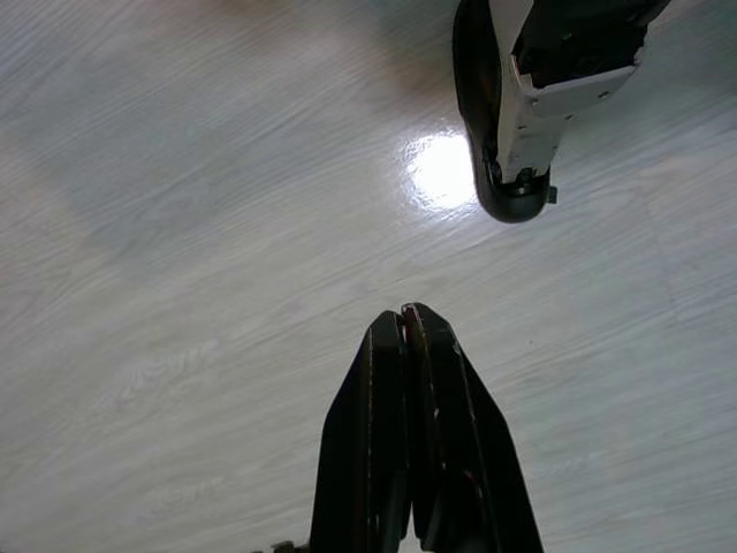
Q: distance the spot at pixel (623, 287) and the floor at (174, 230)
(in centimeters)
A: ~46 centimetres
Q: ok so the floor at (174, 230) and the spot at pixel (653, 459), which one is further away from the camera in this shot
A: the spot at pixel (653, 459)
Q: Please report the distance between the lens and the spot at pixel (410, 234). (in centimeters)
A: ~47 centimetres
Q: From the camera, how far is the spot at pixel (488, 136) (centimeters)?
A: ~39 centimetres
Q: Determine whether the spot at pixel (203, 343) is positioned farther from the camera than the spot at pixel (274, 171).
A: yes
